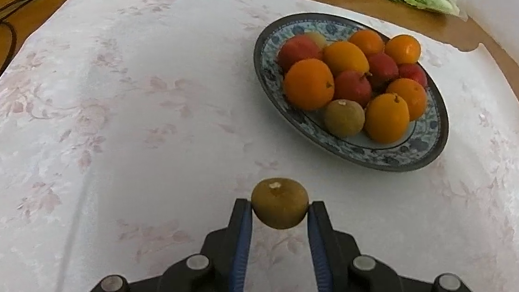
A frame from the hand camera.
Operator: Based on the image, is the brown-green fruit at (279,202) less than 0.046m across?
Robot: yep
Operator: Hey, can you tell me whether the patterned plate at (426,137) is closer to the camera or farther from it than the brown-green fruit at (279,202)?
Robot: farther
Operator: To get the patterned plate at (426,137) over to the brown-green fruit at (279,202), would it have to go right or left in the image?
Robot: left
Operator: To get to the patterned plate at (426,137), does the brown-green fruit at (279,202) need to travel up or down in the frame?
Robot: up
